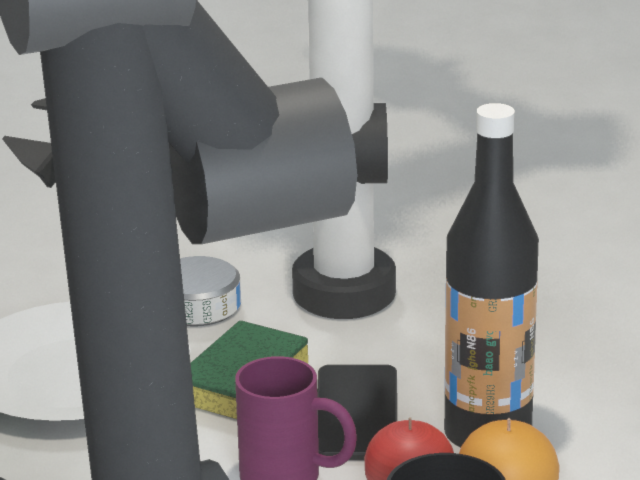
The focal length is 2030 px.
> Could you work out the distance between the mug at (284, 421) and the can at (209, 289) in m? Answer in a sentence.
That's roughly 0.30m.
> How far is it from the phone at (361, 400) over to the bottle at (490, 291) in m? Tell me briefly.
0.20m
> is the spot at pixel (373, 289) further away than 1m from cam
Write 1 for yes and 0 for no.
1
> Camera-to-mug at (284, 421) range in m? Tell me briefly.
About 1.64m from the camera.
> I want to know how far the spot at pixel (486, 123) is from the spot at pixel (190, 278). Use m. Tell me briefly.
Approximately 0.44m.
> I want to know how far the spot at pixel (307, 399) is from the spot at pixel (209, 286). Use m. Answer in a sentence.
The distance is about 0.31m.
> camera distance: the can at (209, 289) less than the spot at pixel (307, 399)? Write 1 for yes and 0 for no.
0
> Judging from the image, how far is the spot at pixel (124, 145) from the spot at pixel (406, 433) in m? Tell me briefly.
Just about 0.45m.
